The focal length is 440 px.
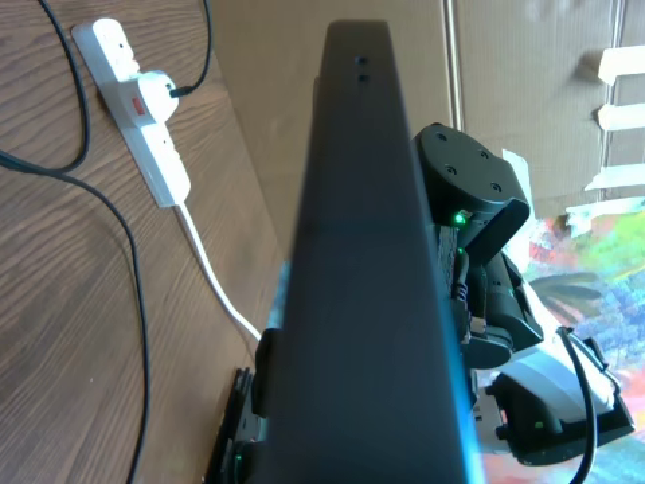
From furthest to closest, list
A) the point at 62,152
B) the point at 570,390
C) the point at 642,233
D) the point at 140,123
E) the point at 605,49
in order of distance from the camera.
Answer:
1. the point at 642,233
2. the point at 605,49
3. the point at 140,123
4. the point at 62,152
5. the point at 570,390

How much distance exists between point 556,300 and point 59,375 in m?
1.122

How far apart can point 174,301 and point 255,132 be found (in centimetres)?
48.4

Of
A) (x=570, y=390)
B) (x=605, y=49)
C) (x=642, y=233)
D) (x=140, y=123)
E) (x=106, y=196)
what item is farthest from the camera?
(x=642, y=233)

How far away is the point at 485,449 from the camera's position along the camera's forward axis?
448 millimetres

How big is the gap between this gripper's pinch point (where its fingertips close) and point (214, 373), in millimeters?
563

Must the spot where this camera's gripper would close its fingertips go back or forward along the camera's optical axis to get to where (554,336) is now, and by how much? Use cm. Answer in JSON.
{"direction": "forward", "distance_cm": 22.5}

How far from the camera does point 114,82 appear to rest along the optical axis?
0.471 meters

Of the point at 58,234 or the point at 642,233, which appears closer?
the point at 58,234

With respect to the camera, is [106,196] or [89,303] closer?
[89,303]

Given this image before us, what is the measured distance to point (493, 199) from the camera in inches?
7.88

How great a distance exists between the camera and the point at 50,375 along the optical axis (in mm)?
356

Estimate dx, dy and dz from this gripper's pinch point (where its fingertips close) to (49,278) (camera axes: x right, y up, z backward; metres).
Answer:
(-0.227, 0.004, -0.277)

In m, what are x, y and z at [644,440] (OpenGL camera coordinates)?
(1.135, -0.701, -1.423)

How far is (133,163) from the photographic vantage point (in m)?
0.518

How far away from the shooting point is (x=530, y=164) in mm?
915

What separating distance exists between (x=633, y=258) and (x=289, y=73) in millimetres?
950

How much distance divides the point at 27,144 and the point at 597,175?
101.6cm

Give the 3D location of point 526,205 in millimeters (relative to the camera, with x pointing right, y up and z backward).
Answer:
(105, 19, -216)

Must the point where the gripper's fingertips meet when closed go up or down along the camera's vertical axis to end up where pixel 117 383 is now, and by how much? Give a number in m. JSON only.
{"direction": "down", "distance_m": 0.099}

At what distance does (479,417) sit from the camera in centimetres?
45.2

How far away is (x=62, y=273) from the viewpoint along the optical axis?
387 mm

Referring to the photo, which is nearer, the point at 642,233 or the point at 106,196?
the point at 106,196

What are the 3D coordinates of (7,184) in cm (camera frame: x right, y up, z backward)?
(-23.6, 4.3, -35.0)

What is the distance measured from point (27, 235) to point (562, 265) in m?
1.094

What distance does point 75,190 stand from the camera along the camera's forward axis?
1.377 ft

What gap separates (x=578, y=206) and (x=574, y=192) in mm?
41
